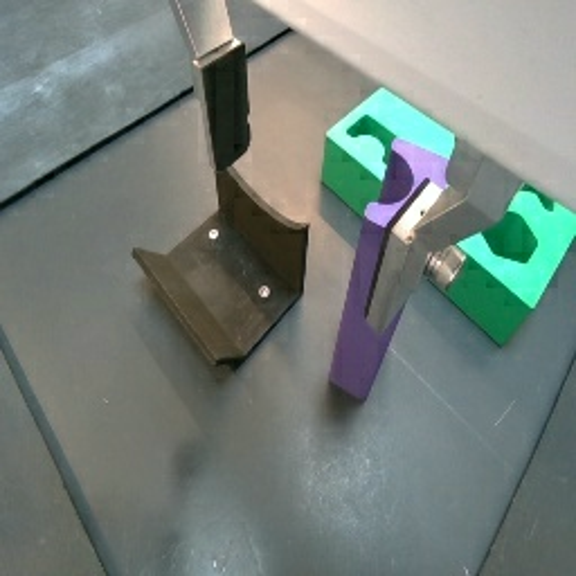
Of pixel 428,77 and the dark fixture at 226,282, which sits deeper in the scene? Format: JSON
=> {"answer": "dark fixture at 226,282"}
